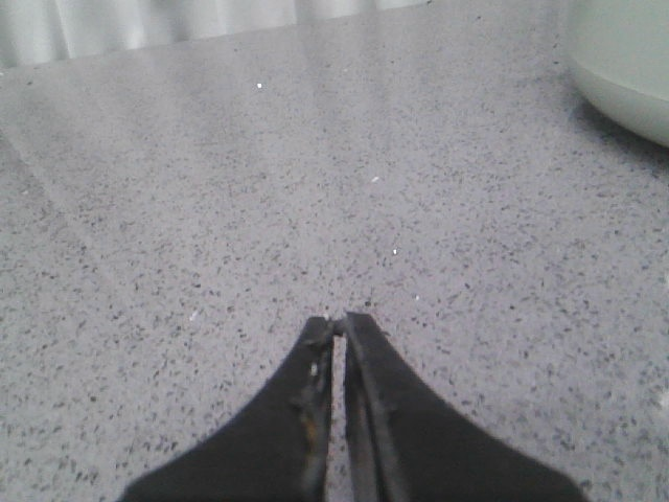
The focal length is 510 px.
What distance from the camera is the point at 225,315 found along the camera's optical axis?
0.204 metres

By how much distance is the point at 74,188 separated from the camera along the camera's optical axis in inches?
12.61

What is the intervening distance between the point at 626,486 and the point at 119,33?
65.4 centimetres

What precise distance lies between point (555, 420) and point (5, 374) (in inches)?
7.52

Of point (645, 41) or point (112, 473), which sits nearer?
point (112, 473)

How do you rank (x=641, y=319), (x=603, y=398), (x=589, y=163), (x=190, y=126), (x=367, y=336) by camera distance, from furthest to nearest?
(x=190, y=126)
(x=589, y=163)
(x=641, y=319)
(x=603, y=398)
(x=367, y=336)

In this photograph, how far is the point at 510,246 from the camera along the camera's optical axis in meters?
0.213

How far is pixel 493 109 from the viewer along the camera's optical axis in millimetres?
329

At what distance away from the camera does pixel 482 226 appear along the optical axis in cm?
22.7

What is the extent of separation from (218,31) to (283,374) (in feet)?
1.973

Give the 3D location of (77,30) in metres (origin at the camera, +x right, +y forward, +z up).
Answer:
(-0.302, 0.611, 0.234)

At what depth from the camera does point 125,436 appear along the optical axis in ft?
0.537

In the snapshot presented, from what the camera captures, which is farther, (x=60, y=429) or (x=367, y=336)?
(x=60, y=429)

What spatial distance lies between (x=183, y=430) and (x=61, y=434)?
0.136ft

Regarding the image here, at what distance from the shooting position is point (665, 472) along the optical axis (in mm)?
131

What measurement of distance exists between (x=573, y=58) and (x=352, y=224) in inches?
5.82

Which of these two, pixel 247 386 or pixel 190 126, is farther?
pixel 190 126

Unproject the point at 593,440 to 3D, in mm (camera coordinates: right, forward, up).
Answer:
(70, 140, -57)

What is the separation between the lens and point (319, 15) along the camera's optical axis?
61.0cm

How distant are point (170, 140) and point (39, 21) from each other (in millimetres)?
376

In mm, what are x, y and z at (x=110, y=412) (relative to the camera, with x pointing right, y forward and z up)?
(-75, 172, -60)

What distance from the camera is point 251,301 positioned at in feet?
0.682

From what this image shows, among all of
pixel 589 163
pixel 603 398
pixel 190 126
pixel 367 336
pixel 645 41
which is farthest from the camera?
pixel 190 126
